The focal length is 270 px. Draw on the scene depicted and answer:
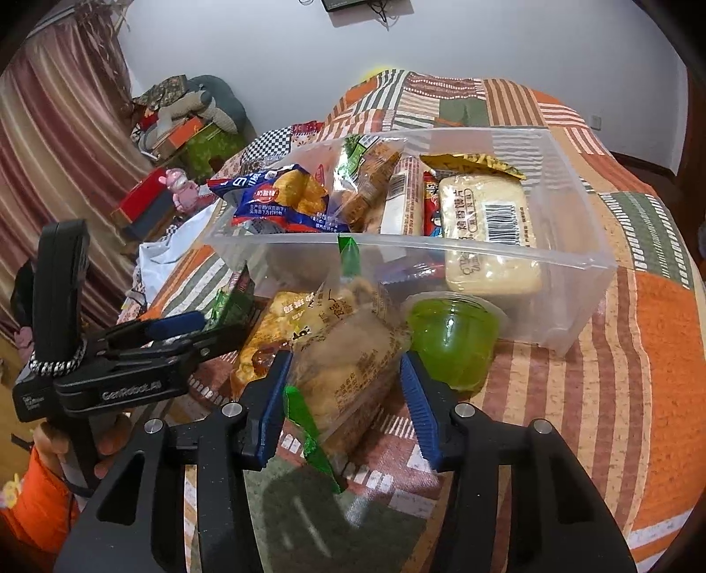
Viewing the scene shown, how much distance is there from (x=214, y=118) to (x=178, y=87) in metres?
0.452

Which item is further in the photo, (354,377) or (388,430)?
(388,430)

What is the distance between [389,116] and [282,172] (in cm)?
39.8

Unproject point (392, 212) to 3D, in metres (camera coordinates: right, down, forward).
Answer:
(0.031, -0.052, 0.168)

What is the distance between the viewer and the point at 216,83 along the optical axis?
1166mm

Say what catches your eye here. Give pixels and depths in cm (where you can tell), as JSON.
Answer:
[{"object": "clear pastry bag", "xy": [349, 362]}, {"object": "blue packet", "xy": [283, 199], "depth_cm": 16.3}, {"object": "pale barcoded pack", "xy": [490, 229], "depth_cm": 12.7}, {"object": "green jelly cup", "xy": [452, 340], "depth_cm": 11.7}]

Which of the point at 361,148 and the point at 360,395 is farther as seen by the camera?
the point at 361,148

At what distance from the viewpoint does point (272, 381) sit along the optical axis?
0.297 ft

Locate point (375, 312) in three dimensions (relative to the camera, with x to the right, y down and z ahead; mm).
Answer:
(13, 8, 114)

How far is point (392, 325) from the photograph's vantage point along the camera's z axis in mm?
118

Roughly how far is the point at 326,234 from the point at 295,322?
56mm

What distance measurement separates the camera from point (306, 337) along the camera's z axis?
102 mm

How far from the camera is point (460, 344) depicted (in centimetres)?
11.6

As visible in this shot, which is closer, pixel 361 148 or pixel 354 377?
pixel 354 377

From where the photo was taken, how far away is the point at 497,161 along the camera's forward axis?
0.133 m

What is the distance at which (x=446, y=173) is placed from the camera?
15.3 centimetres

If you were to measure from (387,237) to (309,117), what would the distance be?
165.1 cm

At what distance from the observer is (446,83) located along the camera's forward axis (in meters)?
0.496
